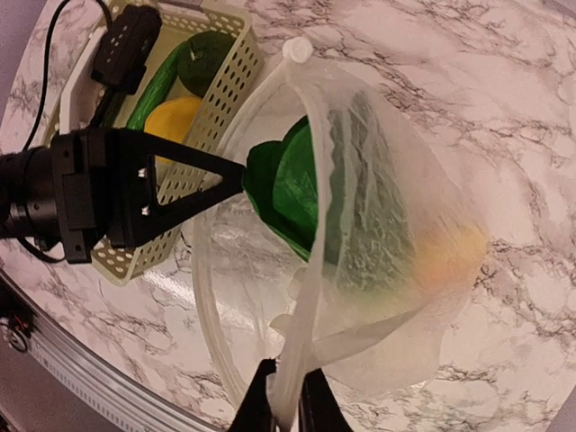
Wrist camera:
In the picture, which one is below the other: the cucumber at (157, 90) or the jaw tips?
The jaw tips appear below the cucumber at (157, 90) in the picture.
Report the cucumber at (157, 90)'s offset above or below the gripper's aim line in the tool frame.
You'd move 7.5 cm up.
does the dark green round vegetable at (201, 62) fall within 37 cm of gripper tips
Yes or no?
Yes
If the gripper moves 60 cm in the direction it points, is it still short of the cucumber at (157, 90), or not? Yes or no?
No
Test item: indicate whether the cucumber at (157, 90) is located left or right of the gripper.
Looks like left.
